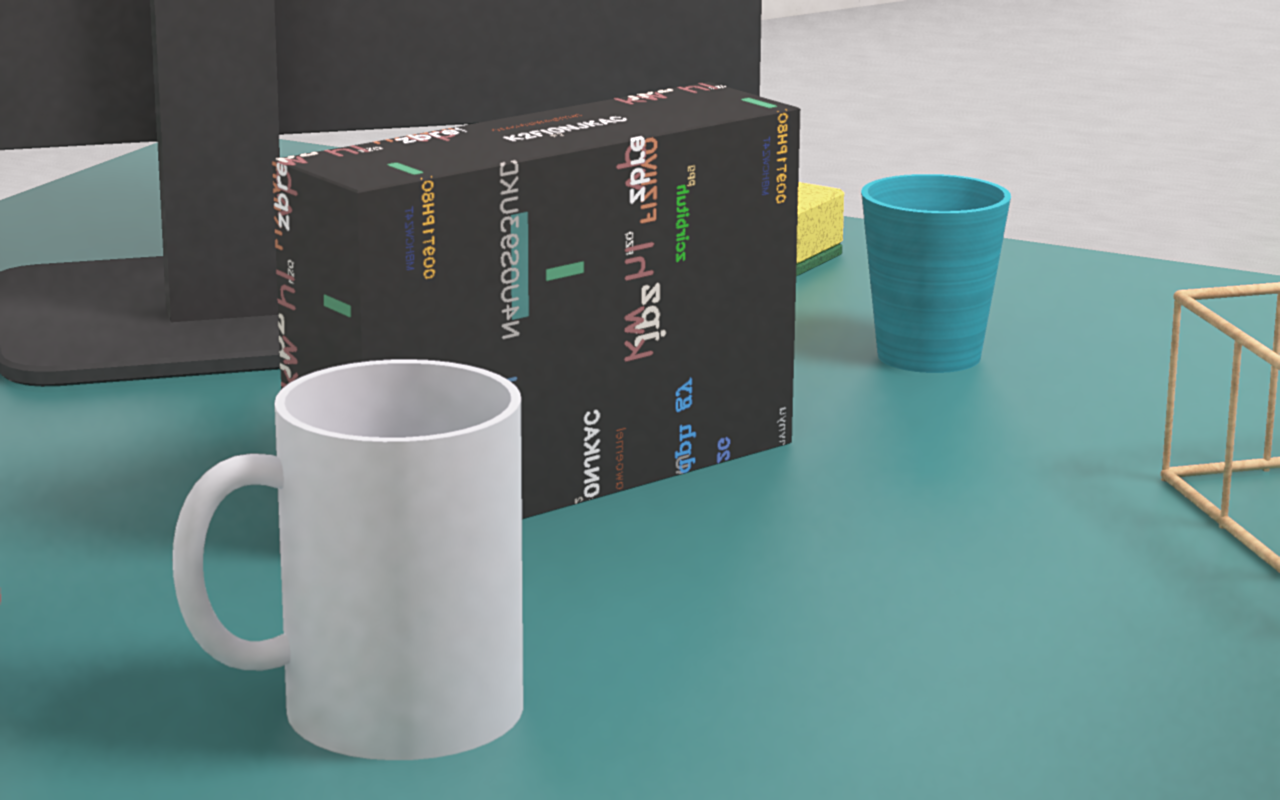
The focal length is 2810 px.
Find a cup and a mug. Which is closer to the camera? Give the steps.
Cup: at (933, 267), depth ≈ 128.7 cm
Mug: at (384, 558), depth ≈ 90.8 cm
Depths: 90.8 < 128.7
Closer: mug
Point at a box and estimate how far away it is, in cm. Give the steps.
Pixel: (567, 276)
Edges: (517, 116), (585, 501)
Apparent span = sqrt((585 - 517)^2 + (501 - 116)^2) = 391 px
Real span ≈ 15.9 cm
Depth = focal length * real span / apparent span = 2810 * 15.9 / 391 = 114.3 cm
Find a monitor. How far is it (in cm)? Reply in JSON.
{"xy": [263, 90], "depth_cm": 131.8}
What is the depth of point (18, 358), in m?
1.29
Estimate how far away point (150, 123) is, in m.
1.34
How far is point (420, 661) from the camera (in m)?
0.92
